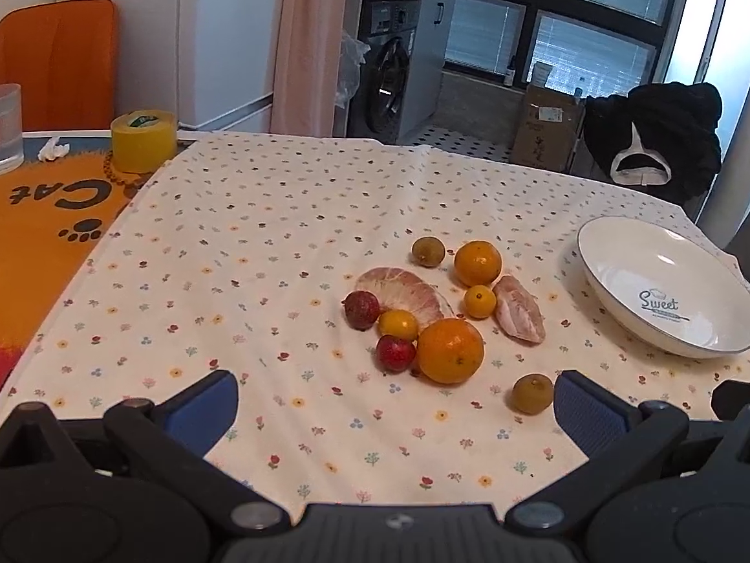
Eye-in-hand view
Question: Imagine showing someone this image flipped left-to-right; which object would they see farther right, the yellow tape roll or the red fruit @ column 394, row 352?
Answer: the yellow tape roll

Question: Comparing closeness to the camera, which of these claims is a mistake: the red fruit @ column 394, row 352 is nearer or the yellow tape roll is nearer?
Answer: the yellow tape roll is nearer

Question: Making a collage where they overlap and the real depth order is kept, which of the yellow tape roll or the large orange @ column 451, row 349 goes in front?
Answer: the large orange

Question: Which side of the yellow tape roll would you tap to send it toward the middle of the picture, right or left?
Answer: left

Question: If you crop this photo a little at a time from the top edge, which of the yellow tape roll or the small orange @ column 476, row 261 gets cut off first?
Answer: the yellow tape roll

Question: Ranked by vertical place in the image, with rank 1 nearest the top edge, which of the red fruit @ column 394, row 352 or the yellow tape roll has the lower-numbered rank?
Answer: the yellow tape roll

